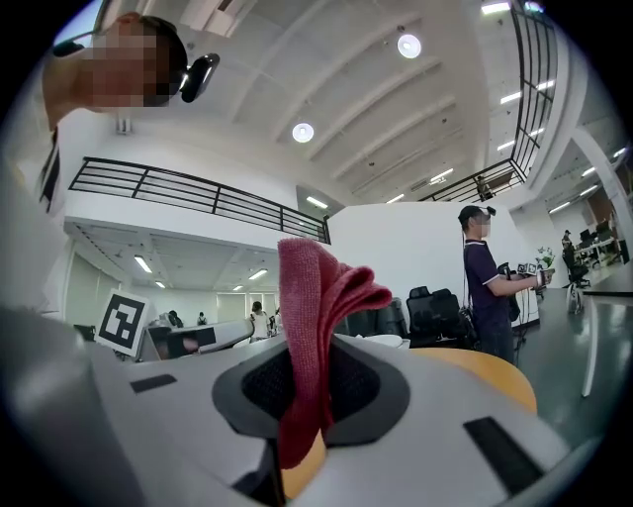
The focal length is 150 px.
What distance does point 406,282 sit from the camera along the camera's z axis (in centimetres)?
269.4

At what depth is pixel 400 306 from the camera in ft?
7.552

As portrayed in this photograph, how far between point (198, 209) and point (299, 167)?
145.58 inches

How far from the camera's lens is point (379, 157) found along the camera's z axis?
518.2cm

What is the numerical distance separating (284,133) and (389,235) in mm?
4663

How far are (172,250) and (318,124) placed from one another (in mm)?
5603

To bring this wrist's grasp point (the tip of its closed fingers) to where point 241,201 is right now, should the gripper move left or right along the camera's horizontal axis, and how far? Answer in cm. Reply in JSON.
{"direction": "left", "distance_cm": 155.8}

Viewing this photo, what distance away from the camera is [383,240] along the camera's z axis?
319.6cm

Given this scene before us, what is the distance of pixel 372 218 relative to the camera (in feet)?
11.382

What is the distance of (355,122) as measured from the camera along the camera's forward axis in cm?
391.6

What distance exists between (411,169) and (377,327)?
7154 mm

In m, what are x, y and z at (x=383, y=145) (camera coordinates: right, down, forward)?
(2.682, -4.368, 4.572)

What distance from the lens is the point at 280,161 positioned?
4.264 metres

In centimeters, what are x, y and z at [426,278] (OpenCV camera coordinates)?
(214.7, 35.2, 241.8)

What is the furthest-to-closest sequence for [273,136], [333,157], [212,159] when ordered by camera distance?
[333,157] → [273,136] → [212,159]

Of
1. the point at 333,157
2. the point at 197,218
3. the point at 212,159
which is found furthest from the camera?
the point at 333,157

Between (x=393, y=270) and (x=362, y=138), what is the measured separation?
4.955m

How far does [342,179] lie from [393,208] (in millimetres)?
4018

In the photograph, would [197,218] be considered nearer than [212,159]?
Yes

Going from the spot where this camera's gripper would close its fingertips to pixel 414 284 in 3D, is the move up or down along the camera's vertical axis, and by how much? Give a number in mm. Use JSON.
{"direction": "down", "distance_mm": 424}

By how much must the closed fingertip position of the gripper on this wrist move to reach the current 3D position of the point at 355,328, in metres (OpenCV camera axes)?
(0.789, 1.190, 2.439)

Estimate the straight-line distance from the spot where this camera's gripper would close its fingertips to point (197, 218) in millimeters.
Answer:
2897

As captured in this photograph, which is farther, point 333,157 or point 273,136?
point 333,157

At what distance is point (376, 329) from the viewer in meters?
2.269

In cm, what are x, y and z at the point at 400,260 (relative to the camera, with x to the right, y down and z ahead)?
(181.1, 1.9, 285.3)

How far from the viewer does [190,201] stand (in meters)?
2.228
